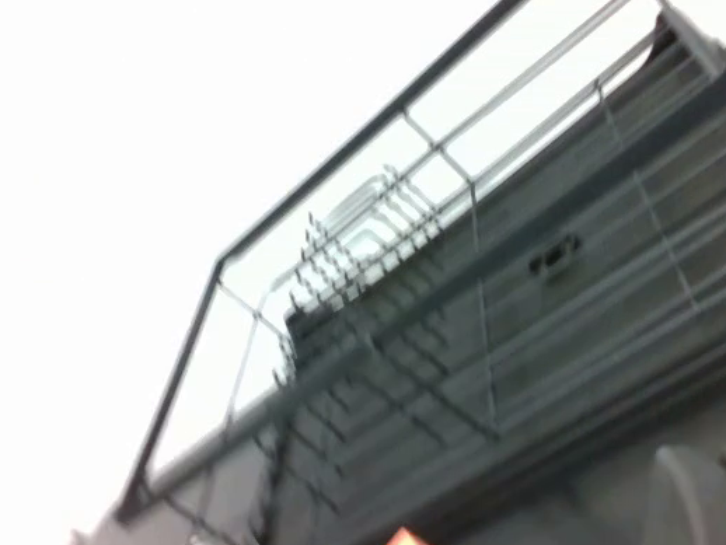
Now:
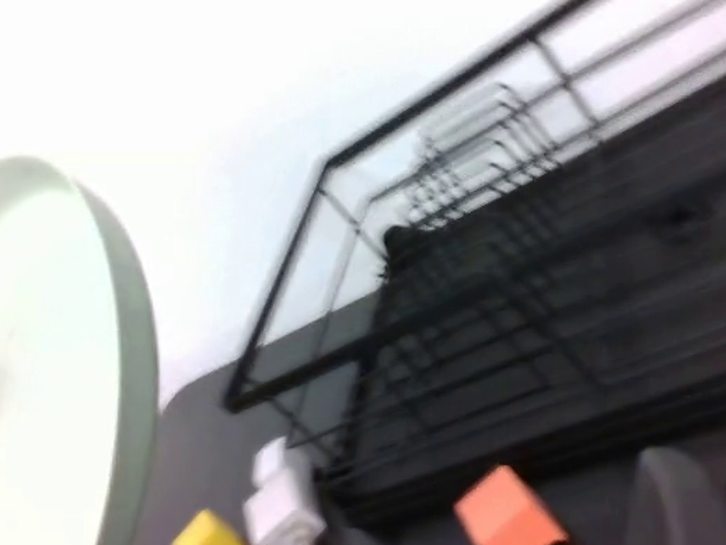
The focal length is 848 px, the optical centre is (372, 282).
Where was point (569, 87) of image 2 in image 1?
[442, 151]
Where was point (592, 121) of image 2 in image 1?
[467, 180]
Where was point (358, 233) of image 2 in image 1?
[260, 322]
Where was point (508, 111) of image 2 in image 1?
[387, 184]
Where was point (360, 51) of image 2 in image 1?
[231, 143]
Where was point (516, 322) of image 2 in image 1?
[408, 388]
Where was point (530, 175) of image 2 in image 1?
[419, 242]
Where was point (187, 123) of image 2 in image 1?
[71, 238]
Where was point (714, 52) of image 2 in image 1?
[568, 99]
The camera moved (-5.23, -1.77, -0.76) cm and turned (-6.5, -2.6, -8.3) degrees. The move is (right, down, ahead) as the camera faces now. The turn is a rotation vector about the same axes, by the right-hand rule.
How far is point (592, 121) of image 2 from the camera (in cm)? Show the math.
Match in image 1: (467, 180)
Lens distortion: small
With the camera's turn undone = (467, 180) rotated by (6.5, 2.6, 8.3) degrees = (530, 98)
Shift in x = 530 − 592 = -62 px
Pixels from centre = 530 − 372 = 158 px
Depth = (focal length × move right − pixels from centre × move ahead) / shift = (848 × (-5.23) − 158 × (-0.76)) / (-62) = (-4435.04 − (-120.08)) / (-62) = -4314.96 / (-62) = 69.6 cm
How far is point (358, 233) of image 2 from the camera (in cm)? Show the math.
Match in image 1: (260, 322)
Lens distortion: small
With the camera's turn undone = (260, 322) rotated by (6.5, 2.6, 8.3) degrees = (301, 212)
Shift in x = 301 − 358 = -57 px
Pixels from centre = 301 − 372 = -71 px
Depth = (focal length × move right − pixels from centre × move ahead) / shift = (848 × (-5.23) − (-71) × (-0.76)) / (-57) = (-4435.04 − 53.96) / (-57) = -4489 / (-57) = 78.8 cm
